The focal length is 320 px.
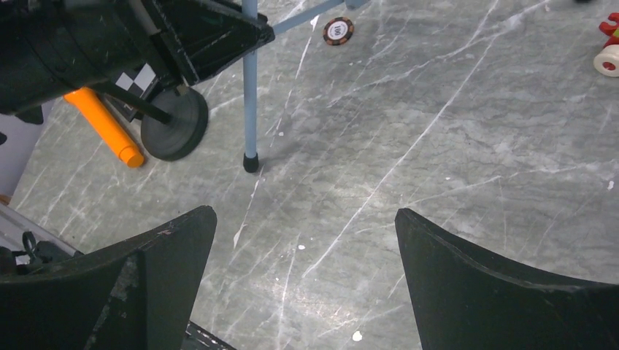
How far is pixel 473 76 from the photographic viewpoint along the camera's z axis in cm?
33.0

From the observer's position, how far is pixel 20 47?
7.75 inches

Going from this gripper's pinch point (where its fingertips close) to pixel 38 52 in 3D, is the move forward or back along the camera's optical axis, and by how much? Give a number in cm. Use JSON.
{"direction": "forward", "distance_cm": 5.1}

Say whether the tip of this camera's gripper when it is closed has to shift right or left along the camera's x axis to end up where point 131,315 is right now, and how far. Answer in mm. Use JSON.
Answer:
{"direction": "left", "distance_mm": 43}

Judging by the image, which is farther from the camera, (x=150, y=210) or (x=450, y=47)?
(x=150, y=210)

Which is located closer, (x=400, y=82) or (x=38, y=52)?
(x=38, y=52)

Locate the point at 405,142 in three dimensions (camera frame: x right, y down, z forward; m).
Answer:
(0.097, -0.033, 0.341)

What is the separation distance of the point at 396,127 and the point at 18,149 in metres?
0.716

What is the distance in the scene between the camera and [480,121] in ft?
1.042

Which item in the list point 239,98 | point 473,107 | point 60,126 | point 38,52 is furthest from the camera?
point 60,126

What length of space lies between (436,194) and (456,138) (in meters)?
0.062

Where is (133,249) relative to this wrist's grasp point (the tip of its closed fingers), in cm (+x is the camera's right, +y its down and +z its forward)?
(-4.7, 0.3, -5.9)

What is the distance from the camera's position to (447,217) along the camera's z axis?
308 millimetres

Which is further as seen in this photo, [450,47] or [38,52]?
[450,47]

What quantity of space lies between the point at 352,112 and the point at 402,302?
0.692 feet

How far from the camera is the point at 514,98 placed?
31.1 cm

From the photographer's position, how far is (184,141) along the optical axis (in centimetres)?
43.7

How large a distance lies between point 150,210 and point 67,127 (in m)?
0.283

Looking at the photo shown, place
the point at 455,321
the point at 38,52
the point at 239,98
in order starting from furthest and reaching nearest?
the point at 239,98
the point at 38,52
the point at 455,321

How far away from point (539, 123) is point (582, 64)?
0.224 ft

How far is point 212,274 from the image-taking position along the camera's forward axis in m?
0.390

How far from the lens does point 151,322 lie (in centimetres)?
9.4

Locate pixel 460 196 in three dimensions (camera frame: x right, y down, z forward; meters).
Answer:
(0.142, 0.022, 0.308)

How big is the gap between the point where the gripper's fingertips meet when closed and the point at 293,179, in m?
0.231

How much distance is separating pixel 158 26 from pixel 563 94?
353mm

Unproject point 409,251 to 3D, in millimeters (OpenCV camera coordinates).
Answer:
(37, 31, 125)

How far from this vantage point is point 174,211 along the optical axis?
1.427ft
